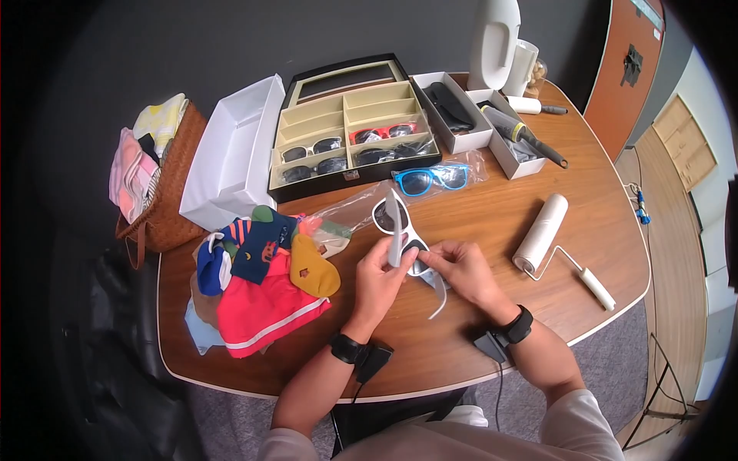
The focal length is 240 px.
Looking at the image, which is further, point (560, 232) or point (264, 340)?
point (560, 232)

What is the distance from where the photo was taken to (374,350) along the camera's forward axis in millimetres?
313

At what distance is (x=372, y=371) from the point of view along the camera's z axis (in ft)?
1.02

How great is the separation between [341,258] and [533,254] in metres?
0.32

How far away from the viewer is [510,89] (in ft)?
1.58

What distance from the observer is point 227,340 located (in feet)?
0.96

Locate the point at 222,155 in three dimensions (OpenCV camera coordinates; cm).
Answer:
(-45.4, -22.4, 53.3)

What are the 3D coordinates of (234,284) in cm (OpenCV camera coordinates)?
(-22.8, 7.8, 31.0)

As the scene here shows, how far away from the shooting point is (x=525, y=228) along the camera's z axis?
385 mm

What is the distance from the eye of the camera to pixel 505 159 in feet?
1.34

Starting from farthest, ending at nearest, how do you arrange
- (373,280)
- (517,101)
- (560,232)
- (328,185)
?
(328,185)
(517,101)
(560,232)
(373,280)

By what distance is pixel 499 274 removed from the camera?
1.209 feet

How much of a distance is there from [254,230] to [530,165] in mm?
516

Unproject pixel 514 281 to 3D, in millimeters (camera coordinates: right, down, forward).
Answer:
(231, 82, 363)

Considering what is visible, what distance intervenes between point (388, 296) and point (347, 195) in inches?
8.38

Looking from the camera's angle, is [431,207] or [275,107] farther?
[275,107]

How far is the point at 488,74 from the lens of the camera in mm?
427

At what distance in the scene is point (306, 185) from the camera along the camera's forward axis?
0.65 meters

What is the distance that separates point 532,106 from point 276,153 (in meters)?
0.64

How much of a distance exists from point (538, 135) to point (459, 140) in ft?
0.92

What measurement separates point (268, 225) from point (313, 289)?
0.13 metres

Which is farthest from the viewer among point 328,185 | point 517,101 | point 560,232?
point 328,185

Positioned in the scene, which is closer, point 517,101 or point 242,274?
point 242,274
